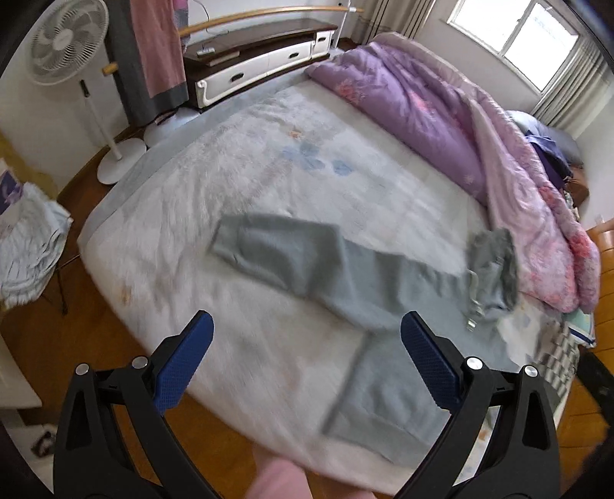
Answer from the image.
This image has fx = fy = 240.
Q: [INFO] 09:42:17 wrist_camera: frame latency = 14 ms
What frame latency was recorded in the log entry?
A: The recorded frame latency was 14 ms.
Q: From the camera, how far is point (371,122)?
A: 71.8 centimeters
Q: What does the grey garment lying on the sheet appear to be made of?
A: Soft woven or knitted fabric.
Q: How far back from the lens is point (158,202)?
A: 47.6 centimeters
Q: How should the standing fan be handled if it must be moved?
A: It should be switched off first and then lifted by its pole, keeping clear of the blades.
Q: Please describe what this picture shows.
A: The picture shows a room seen from above, with grey clothing spread on a large pale sheet, floral bedding to one side, a standing fan in a corner, and dark gripper fingers in the foreground.
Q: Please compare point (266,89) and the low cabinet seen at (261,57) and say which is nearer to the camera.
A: Point (266,89)
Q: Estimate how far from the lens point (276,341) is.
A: 42.3 centimeters
